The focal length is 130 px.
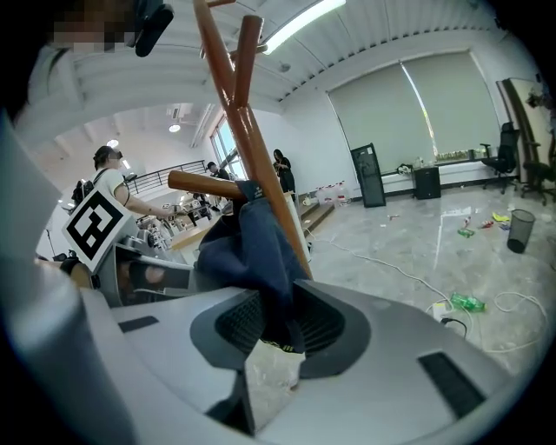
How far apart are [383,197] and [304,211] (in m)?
1.545

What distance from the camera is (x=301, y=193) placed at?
3.664 metres

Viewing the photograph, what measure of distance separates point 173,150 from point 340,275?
350.35 inches

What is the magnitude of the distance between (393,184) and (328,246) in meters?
2.052

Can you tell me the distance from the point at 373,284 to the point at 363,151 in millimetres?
2034

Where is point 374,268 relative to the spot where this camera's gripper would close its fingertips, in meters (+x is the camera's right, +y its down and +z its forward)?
(0.795, 0.359, 0.808)

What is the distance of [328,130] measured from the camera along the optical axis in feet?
8.231

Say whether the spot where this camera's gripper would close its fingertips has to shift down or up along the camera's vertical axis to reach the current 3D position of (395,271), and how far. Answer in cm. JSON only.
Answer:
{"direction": "down", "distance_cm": 35.0}

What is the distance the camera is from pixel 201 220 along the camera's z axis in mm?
1119

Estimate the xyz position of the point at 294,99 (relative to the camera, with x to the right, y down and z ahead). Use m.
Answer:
(0.368, -2.944, 2.550)

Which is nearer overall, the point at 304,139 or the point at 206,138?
the point at 304,139

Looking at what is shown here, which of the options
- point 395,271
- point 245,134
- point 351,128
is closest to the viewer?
point 245,134

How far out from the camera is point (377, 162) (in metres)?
1.761

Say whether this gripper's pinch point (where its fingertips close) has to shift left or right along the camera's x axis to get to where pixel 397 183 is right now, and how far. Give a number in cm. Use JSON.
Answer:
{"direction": "right", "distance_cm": 233.3}

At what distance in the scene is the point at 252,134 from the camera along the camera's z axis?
12.7cm

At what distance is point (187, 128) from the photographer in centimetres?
563.5

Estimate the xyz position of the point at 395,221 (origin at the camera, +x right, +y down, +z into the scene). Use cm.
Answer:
(152.4, 2.3, 140.2)

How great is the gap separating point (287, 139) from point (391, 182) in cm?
268.4

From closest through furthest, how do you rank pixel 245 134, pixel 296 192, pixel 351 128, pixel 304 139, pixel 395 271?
pixel 245 134
pixel 395 271
pixel 351 128
pixel 304 139
pixel 296 192

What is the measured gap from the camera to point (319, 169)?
9.940ft

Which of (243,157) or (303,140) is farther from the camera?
(303,140)

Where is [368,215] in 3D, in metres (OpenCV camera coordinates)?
(1.435, -0.070, 1.888)

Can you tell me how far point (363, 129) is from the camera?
2.134 m

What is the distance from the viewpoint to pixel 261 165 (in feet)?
0.437

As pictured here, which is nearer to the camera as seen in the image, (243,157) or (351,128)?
(243,157)

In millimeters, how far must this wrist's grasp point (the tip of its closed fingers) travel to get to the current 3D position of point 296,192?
3747

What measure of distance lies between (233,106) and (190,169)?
8.667 metres
